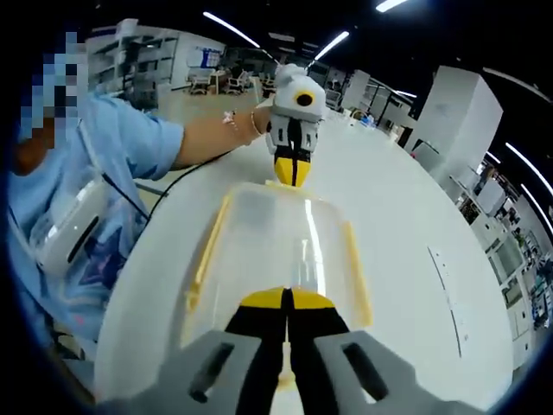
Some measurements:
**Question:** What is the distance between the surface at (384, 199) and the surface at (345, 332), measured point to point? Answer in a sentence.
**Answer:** The actual distance between the surface at (384, 199) and the surface at (345, 332) is close to 18.5 in.

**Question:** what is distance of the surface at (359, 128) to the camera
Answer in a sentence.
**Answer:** The camera sees the surface at (359, 128) at a depth of 46.2 in.

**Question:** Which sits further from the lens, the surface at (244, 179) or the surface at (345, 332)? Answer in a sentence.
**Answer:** When the surface at (345, 332) and the surface at (244, 179) are compared by camera distance, the farther is the surface at (244, 179).

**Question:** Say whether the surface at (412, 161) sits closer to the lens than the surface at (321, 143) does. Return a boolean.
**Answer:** false

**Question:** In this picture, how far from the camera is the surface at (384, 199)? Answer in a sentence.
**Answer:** The surface at (384, 199) lies at roughly 17.8 in from the camera.

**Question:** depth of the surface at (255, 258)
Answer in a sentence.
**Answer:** Measured from the camera, the surface at (255, 258) is 9.1 in away.

